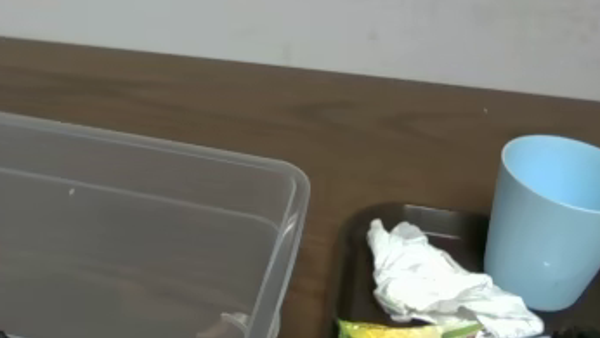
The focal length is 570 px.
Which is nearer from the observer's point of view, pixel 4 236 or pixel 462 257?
pixel 4 236

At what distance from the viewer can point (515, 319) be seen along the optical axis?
0.284 m

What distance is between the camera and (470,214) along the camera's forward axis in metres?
0.383

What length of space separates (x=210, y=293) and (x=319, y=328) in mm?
65

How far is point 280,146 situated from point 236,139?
37 mm

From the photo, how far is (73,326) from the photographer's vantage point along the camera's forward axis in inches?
11.69

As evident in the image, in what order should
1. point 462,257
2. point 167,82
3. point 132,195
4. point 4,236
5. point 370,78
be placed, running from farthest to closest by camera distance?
point 370,78, point 167,82, point 462,257, point 4,236, point 132,195

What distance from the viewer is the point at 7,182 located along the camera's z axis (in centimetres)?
29.9

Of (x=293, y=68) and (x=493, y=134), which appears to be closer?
(x=493, y=134)

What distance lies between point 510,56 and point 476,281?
353mm

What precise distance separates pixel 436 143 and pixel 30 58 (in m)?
0.425

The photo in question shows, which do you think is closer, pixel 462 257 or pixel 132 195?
pixel 132 195

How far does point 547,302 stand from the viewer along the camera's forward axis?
1.064ft

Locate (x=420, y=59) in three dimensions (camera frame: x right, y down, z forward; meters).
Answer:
(0.127, -0.116, 0.597)

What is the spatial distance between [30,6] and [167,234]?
0.434m

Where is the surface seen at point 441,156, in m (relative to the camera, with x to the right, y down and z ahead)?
(0.121, -0.011, 0.485)

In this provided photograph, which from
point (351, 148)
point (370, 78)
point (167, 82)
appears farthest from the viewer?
point (370, 78)

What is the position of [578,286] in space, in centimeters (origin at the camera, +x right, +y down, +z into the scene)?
(15.6, 6.6, 32.0)

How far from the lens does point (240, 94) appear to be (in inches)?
21.66

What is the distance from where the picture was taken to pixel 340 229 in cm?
38.0

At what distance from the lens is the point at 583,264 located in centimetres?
30.4

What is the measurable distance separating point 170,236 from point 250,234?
0.151 ft

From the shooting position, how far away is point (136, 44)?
618mm
